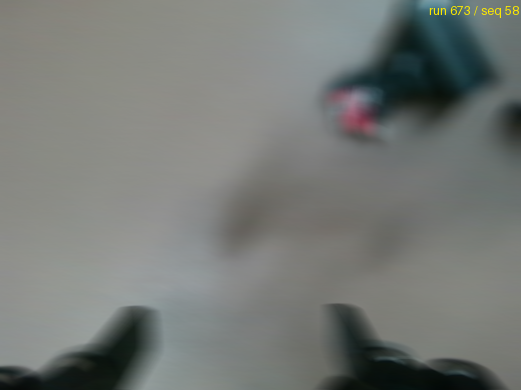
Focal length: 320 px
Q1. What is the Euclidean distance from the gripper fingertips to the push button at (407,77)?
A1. 14 centimeters.

